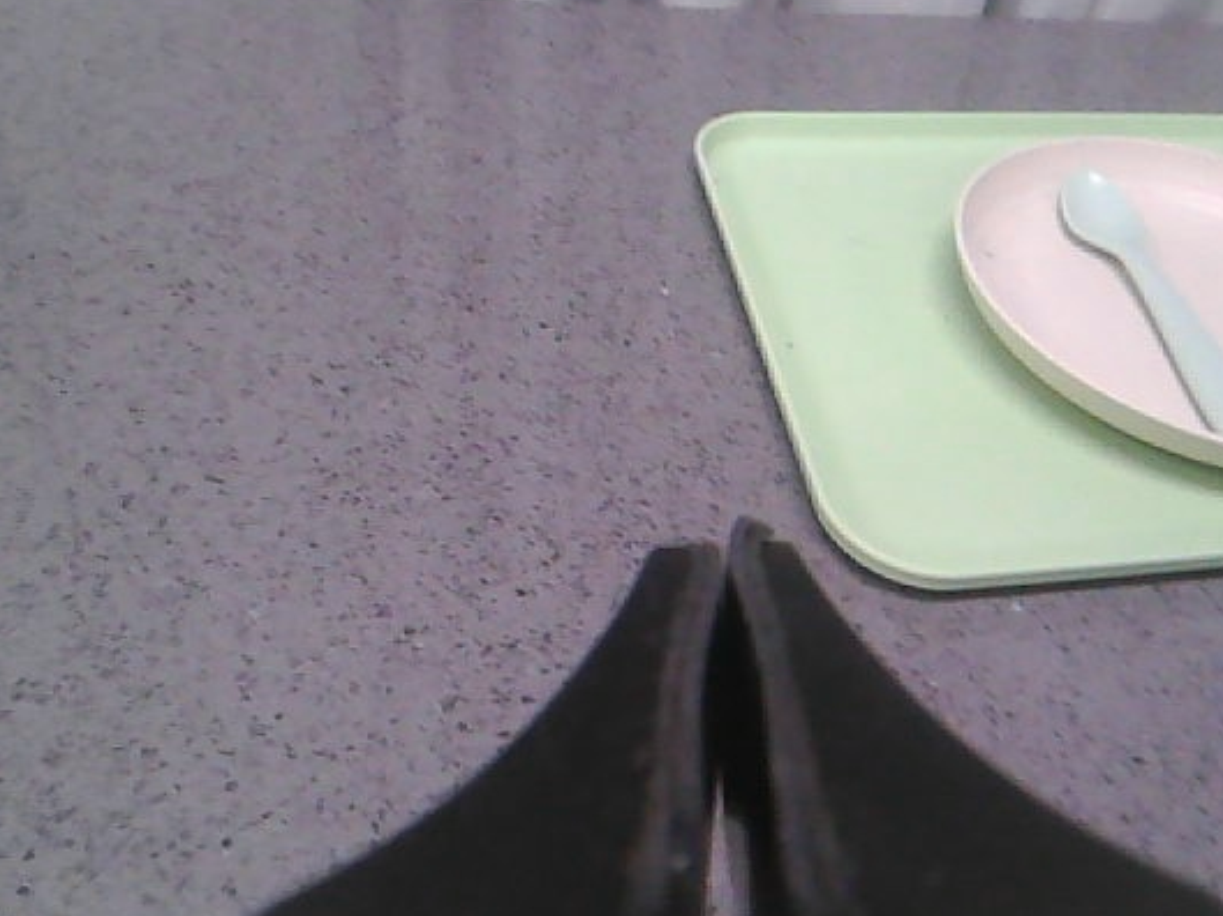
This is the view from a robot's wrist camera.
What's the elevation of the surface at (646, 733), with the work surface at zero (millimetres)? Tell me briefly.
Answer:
Its height is 193 mm.
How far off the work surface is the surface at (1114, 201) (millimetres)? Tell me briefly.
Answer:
It's 17 mm up.
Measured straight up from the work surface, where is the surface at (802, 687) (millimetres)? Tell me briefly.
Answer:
It's 191 mm up.
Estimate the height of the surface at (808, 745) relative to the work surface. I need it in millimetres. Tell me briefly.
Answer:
Its height is 195 mm.
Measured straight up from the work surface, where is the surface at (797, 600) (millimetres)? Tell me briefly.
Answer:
Its height is 182 mm.
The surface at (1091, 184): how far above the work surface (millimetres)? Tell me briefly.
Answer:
Its height is 19 mm.
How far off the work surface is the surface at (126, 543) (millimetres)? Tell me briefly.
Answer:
It's 0 mm up.
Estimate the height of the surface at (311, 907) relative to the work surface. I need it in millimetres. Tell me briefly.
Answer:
It's 202 mm up.
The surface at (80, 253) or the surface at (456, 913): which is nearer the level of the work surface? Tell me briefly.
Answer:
The surface at (80, 253) is lower.
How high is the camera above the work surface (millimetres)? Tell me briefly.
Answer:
The camera is at 265 mm.
